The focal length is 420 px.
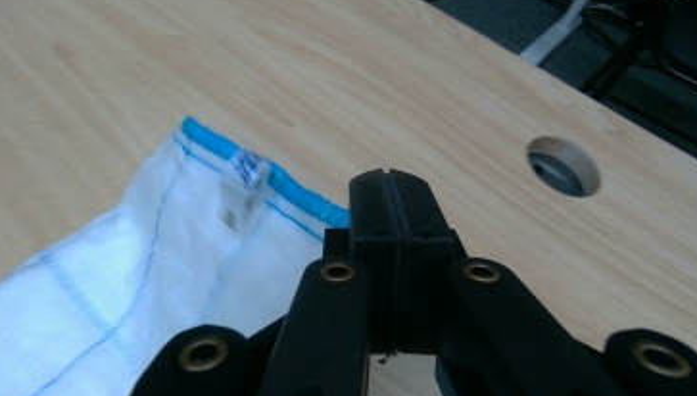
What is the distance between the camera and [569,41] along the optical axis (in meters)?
1.543

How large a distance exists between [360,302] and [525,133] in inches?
9.88

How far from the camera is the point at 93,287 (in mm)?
174

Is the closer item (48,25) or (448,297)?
(448,297)

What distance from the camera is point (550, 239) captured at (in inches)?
9.16

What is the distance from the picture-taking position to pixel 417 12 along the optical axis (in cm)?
34.2

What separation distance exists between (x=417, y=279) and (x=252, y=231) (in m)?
0.132

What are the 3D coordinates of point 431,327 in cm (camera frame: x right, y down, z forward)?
(1.6, 2.6, 8.4)

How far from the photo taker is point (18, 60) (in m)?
0.236

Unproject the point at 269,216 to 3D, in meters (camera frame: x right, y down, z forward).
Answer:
(-0.039, 0.009, 0.206)

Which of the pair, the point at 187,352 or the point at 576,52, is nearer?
the point at 187,352

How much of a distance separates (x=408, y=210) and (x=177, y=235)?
0.137 meters

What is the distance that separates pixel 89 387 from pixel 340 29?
0.266 meters

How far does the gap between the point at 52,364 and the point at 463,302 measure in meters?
0.164

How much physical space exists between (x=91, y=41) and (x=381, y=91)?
0.187 m

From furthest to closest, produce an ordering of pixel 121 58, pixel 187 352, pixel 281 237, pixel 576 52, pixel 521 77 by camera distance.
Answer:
1. pixel 576 52
2. pixel 521 77
3. pixel 121 58
4. pixel 281 237
5. pixel 187 352

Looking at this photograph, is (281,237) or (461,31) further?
(461,31)

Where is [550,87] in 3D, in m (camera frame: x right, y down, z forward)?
(0.153, -0.084, 0.316)

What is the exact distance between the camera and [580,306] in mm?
212

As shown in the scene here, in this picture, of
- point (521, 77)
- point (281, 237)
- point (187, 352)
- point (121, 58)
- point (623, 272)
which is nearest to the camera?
point (187, 352)

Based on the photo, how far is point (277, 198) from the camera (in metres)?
0.212

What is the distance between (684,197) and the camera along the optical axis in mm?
273

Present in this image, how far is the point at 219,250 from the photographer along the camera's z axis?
0.193 metres
